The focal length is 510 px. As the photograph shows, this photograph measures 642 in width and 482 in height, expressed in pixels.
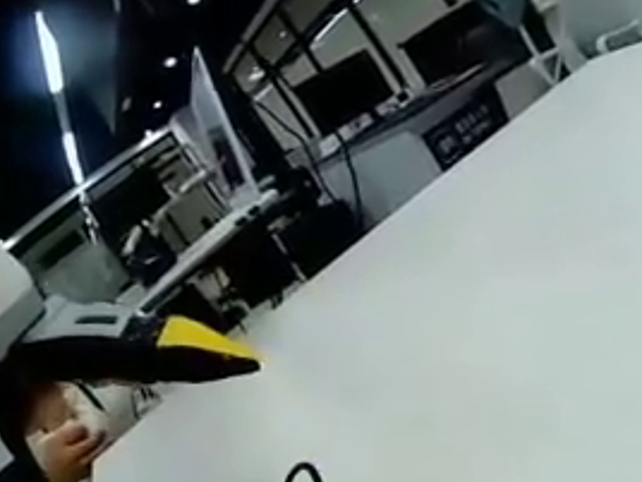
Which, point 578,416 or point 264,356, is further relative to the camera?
point 264,356

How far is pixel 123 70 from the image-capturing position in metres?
0.734

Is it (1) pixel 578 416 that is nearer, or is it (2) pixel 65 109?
(1) pixel 578 416

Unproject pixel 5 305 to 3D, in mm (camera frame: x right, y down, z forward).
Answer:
(-158, 29, 218)

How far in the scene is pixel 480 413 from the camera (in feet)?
0.775

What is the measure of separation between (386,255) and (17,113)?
4097 mm

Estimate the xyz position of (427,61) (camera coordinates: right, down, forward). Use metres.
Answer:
(0.716, -1.227, 3.244)

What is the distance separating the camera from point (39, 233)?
431.6 cm

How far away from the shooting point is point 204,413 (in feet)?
1.489

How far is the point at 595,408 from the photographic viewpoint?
0.189m

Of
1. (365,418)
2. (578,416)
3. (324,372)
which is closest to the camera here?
(578,416)

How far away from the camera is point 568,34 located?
2.124 meters

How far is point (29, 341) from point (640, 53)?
973mm

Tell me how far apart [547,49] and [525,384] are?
2.558m

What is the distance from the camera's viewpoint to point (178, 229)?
3.999 metres

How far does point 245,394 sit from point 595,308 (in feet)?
1.020

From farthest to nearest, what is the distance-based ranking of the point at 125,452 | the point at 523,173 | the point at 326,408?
the point at 523,173, the point at 125,452, the point at 326,408

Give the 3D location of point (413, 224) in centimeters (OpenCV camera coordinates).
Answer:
(11.3, -2.2, 61.9)

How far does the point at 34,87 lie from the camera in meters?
3.465

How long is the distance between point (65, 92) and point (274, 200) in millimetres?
3674

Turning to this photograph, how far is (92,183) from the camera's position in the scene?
4.538 meters

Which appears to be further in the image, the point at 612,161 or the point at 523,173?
the point at 523,173

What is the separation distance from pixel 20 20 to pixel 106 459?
344.2cm
